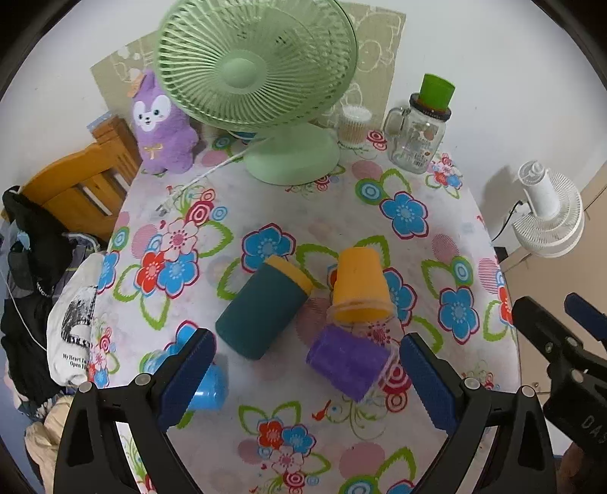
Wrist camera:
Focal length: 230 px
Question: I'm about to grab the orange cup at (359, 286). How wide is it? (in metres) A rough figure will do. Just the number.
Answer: 0.06

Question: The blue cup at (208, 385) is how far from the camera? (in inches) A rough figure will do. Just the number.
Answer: 8

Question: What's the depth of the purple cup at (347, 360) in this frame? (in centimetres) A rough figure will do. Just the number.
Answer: 21

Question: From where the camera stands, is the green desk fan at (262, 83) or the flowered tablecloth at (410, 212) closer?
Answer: green desk fan

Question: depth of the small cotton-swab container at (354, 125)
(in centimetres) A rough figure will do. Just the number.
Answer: 36

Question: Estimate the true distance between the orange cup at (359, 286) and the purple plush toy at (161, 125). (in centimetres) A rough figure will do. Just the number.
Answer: 41

